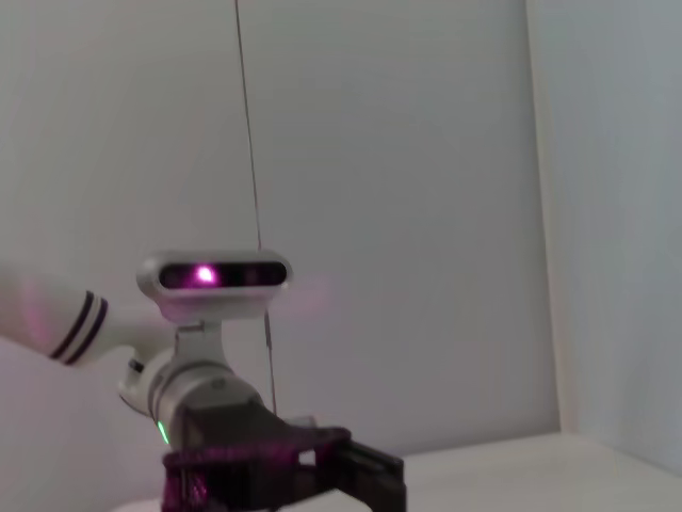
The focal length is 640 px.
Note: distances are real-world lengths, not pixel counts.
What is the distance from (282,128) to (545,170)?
31.5 centimetres

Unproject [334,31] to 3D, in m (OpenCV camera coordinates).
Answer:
(-0.015, -0.247, 0.709)

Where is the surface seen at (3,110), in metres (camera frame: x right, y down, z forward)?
(-0.334, -0.143, 0.631)

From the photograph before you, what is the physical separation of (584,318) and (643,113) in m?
0.232

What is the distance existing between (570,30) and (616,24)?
0.075 m

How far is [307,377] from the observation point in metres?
0.712

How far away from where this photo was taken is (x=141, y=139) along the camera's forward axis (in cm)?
66.0

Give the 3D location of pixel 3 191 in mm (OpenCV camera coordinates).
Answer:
(-333, -64, 631)

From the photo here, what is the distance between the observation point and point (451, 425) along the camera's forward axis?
0.755 metres

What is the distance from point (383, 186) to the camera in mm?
727

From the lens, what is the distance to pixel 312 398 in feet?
2.343

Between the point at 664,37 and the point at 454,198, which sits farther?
the point at 454,198

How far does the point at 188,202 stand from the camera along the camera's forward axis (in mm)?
673

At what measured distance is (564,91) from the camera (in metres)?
0.723

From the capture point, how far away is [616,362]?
26.65 inches

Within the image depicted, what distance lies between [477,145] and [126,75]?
1.287 feet

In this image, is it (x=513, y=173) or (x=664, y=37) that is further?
(x=513, y=173)

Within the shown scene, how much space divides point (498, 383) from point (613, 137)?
1.004 ft

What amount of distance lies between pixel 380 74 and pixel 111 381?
0.436m

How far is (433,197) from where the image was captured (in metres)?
0.743
